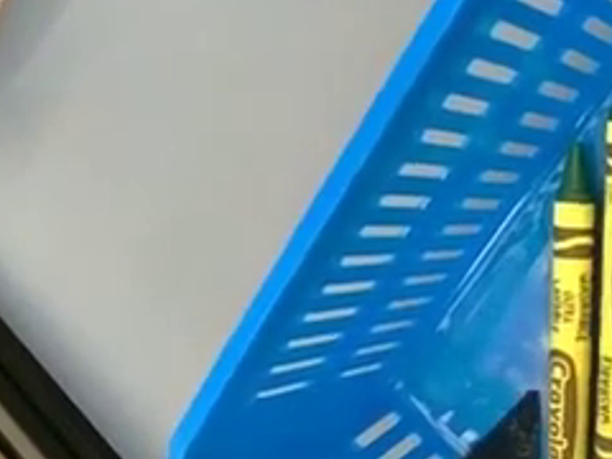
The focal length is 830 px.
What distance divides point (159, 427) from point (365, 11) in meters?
0.13

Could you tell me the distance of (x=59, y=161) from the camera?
256 millimetres

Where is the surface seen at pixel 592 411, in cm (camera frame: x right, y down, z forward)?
(5.9, 3.8, 16.3)

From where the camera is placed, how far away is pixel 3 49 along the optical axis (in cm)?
26.2

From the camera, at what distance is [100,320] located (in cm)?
25.5

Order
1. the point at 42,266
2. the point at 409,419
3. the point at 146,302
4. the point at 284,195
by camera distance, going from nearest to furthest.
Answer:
the point at 409,419 < the point at 284,195 < the point at 146,302 < the point at 42,266

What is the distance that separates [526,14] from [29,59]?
0.553ft

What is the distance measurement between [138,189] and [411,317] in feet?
0.30

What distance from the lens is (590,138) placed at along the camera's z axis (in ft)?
0.54

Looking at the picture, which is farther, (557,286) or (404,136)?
(557,286)

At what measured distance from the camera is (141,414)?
0.25 metres

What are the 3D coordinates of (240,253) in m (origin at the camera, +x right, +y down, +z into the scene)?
(-0.015, 0.006, 0.222)

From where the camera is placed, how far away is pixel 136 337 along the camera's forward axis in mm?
248

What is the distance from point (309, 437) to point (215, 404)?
0.03 metres

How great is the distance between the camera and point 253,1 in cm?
21.0

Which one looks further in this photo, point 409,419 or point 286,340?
point 409,419

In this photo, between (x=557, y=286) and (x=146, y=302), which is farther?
(x=146, y=302)

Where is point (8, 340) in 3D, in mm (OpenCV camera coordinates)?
(-87, 34, 275)

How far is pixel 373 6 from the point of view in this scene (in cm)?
19.1

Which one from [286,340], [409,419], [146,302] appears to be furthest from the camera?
[146,302]

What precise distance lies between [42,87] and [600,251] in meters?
0.17

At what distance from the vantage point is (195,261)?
231 mm

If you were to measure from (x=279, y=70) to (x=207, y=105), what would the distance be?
24mm
